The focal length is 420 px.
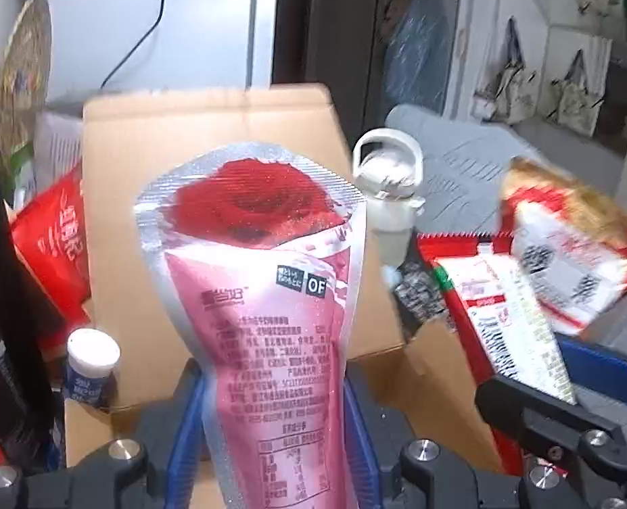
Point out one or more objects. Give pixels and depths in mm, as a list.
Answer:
- pink pouch (271, 347): 100 mm
- box (124, 257): 270 mm
- small white-capped bottle (93, 364): 212 mm

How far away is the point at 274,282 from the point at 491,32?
2094mm

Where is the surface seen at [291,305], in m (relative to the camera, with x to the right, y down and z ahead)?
(-0.005, 0.013, 0.105)

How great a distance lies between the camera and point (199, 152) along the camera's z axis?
1.049 feet

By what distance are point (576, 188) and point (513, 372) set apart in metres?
0.282

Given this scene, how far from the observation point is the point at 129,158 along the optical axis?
0.295 meters

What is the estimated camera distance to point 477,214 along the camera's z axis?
0.691m

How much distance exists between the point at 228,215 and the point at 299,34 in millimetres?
3882

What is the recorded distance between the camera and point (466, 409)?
0.274 meters

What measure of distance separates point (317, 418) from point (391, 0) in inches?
98.53

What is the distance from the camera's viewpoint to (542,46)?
182.0cm

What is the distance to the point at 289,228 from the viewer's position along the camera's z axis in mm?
116

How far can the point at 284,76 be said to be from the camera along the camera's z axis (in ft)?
11.789

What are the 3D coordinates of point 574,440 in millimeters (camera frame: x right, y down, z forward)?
(76, 52, 93)

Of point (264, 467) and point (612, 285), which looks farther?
point (612, 285)

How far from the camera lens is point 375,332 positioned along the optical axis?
0.327 meters

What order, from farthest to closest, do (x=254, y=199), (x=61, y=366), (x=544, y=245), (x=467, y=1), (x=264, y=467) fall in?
(x=467, y=1), (x=544, y=245), (x=61, y=366), (x=254, y=199), (x=264, y=467)

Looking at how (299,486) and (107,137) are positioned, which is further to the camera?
(107,137)
